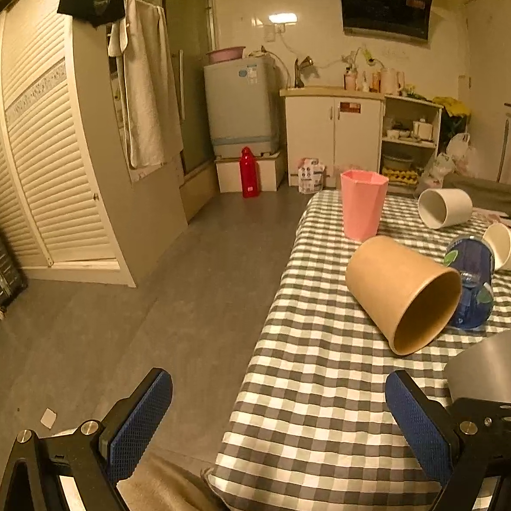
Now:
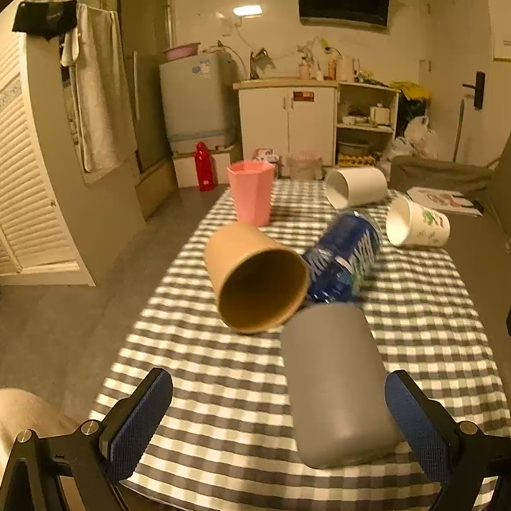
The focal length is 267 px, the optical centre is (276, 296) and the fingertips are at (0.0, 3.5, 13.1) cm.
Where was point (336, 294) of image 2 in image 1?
[461, 316]
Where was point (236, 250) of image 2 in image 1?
[406, 269]
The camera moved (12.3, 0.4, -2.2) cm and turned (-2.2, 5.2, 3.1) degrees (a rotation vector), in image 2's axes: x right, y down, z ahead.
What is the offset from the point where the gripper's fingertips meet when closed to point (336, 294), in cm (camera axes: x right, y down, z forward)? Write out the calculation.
Same point in image 1: (461, 316)
Lens distortion: too large to triangulate
Estimated depth: about 26.2 cm
Right of the camera = (x - centre x) * depth / focal length = (336 - 276) * 26.2 / 267 = 5.9 cm
Down from the camera = (y - centre y) * depth / focal length = (294 - 296) * 26.2 / 267 = -0.2 cm
Offset = (right, down, depth) - fingertips = (5.9, -0.2, 26.2) - (0.0, 3.5, 13.1) = (5.9, -3.7, 13.1) cm
Between the fingers? no
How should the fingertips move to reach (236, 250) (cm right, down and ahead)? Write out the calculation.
Same point in image 1: (406, 269)
Lens distortion: too large to triangulate
Estimated depth: about 22.0 cm
Right of the camera: about -3.4 cm
Down from the camera: about -3.9 cm
Offset = (right, down, depth) - fingertips = (-3.4, -3.9, 22.0) - (0.0, 3.5, 13.1) = (-3.4, -7.4, 8.9) cm
Between the fingers? no
